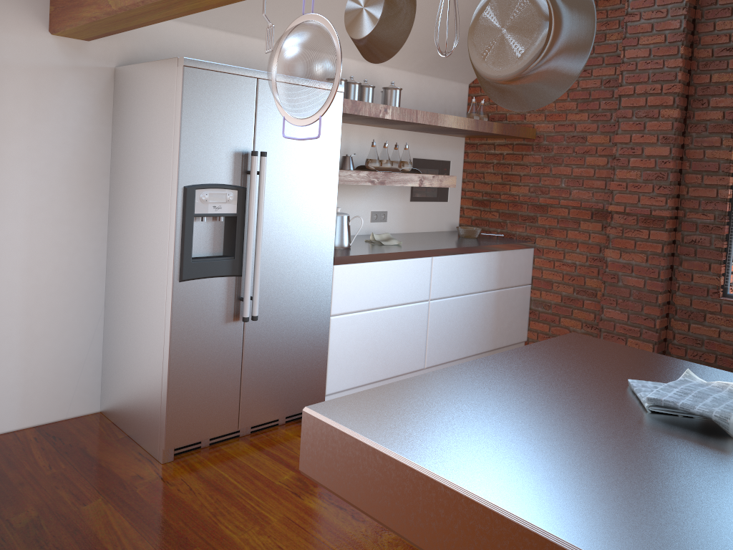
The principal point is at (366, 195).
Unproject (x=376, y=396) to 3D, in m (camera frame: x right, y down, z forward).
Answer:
(0.02, 0.40, 1.27)

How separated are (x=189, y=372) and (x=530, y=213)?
2893mm

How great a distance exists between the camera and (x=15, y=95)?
2.88 m

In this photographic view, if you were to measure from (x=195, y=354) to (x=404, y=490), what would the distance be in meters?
2.00

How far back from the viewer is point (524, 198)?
15.7ft

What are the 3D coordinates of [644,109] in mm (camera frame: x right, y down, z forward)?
(1772, -551, 4014)

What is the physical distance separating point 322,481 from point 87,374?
248 centimetres

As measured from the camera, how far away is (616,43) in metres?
4.29

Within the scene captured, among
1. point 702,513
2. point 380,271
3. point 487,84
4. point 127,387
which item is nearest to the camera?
point 702,513

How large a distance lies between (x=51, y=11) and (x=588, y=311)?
3759 millimetres

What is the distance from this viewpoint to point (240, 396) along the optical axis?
2996mm

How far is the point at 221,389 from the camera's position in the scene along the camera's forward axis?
292 centimetres

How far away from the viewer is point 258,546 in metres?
2.22

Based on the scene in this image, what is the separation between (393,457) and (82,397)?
2702 mm

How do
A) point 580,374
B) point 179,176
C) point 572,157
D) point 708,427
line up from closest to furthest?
point 708,427
point 580,374
point 179,176
point 572,157

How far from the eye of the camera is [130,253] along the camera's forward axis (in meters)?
3.01

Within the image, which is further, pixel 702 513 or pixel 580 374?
pixel 580 374

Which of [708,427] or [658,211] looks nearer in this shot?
[708,427]

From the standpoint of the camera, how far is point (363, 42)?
1309mm

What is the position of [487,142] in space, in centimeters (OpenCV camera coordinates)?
(97, -42, 505)

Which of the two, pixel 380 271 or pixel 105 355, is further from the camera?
pixel 380 271

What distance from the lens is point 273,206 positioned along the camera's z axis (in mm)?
3034

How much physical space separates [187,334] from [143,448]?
608 mm
